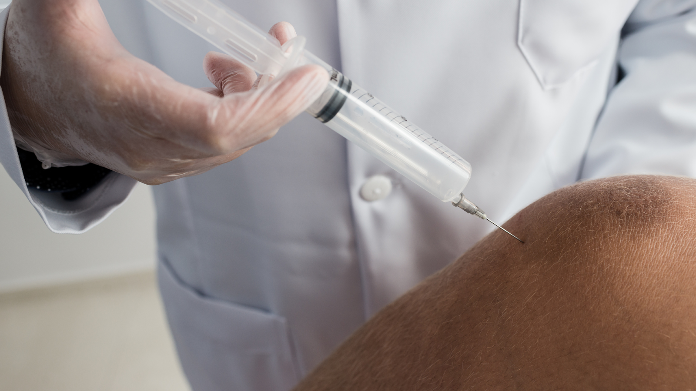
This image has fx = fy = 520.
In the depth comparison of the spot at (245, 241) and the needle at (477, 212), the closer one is the needle at (477, 212).
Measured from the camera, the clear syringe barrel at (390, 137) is 22 cm away.
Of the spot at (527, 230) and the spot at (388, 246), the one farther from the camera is the spot at (388, 246).
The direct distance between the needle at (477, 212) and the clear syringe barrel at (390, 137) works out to 5 cm.
